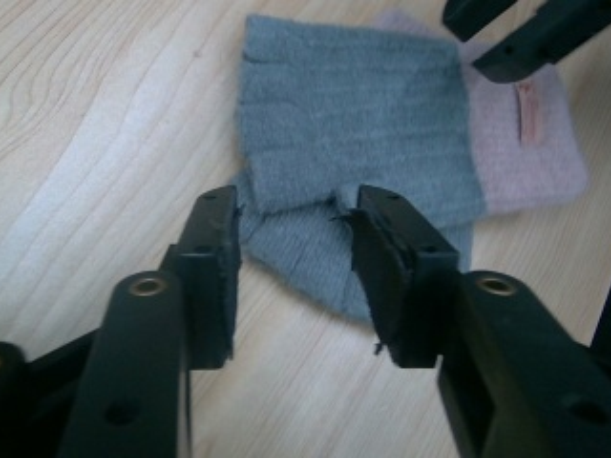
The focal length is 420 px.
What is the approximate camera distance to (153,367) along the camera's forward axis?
0.184 ft

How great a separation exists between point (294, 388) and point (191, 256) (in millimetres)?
106

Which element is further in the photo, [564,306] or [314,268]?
[564,306]

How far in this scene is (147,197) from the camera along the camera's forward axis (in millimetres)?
172

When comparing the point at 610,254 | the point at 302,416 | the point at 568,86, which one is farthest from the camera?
the point at 568,86

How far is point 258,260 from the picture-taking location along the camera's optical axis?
0.17m

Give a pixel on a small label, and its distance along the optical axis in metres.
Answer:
(529,113), 0.194 metres

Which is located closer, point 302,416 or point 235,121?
point 302,416

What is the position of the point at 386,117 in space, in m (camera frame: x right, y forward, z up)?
(0.035, 0.185, 0.049)

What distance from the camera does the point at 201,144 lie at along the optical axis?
0.609 feet

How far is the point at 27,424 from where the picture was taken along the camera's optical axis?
0.06m

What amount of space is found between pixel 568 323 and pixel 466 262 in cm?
5.8

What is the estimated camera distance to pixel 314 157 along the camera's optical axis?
181mm

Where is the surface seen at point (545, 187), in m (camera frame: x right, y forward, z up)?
(0.104, 0.190, 0.018)

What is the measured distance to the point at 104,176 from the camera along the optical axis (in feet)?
0.56

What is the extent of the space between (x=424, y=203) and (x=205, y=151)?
3.89 inches

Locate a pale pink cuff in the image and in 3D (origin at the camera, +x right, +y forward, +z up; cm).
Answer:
(527, 144), at (9.8, 19.3, 3.8)

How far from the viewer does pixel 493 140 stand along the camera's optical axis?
190 millimetres

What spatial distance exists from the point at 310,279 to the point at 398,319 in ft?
0.29
